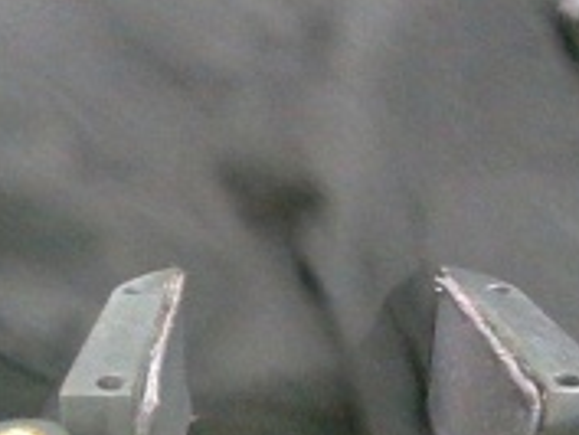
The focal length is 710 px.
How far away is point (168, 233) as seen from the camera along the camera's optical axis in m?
0.152

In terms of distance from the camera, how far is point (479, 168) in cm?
17.5

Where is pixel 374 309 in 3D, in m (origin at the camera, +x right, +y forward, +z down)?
(0.016, 0.135, 0.018)

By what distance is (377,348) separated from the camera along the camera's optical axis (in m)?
0.127

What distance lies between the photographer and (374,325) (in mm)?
132

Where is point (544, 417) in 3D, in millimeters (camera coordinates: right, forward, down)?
(26, 72, 20)

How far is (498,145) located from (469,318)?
0.098m

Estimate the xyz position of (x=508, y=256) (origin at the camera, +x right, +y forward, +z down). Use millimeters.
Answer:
(48, 160, 9)

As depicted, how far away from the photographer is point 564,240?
16.6 centimetres

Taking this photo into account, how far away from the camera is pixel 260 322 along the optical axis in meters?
0.132

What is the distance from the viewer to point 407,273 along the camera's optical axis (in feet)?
0.481

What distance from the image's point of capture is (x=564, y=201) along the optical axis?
0.173 metres

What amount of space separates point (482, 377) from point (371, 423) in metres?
0.034

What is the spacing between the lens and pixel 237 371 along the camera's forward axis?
12.1 cm
